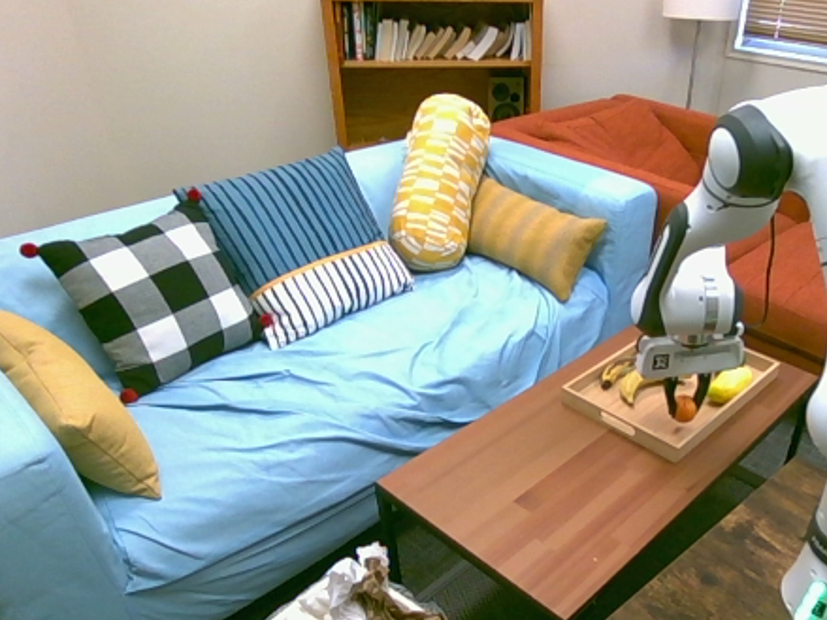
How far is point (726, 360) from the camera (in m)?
1.386
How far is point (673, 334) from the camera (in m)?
1.212
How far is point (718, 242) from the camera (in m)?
1.065
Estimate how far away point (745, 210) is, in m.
1.009
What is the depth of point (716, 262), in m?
1.233
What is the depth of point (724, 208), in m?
1.022
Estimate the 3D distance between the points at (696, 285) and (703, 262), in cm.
5.7
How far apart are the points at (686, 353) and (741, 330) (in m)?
0.103
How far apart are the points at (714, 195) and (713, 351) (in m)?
0.407
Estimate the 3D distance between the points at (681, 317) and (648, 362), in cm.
18.1
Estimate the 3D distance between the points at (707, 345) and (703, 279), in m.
0.176
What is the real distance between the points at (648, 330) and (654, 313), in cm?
3.5
